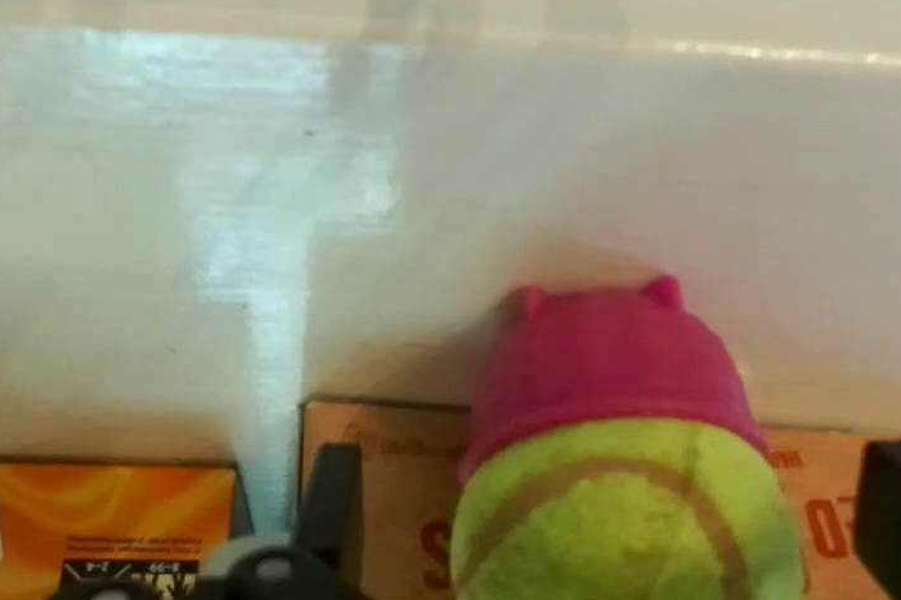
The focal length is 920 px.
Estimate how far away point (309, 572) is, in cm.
11.5
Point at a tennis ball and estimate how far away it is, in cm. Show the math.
Location: (625, 553)
Opposite edges: (451, 563), (800, 540)
Size in pixels = √((800 - 451)² + (563 - 540)²) = 350 px
True size ≈ 6.0 cm
Distance from the camera = focal length × true size / size in pixels = 920 × 6.0 / 350 = 15.8 cm
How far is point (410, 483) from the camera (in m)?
0.215
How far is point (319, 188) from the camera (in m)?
0.155
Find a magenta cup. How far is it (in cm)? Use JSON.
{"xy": [610, 357], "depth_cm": 16.3}
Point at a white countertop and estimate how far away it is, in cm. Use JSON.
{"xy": [110, 330], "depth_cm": 19.2}
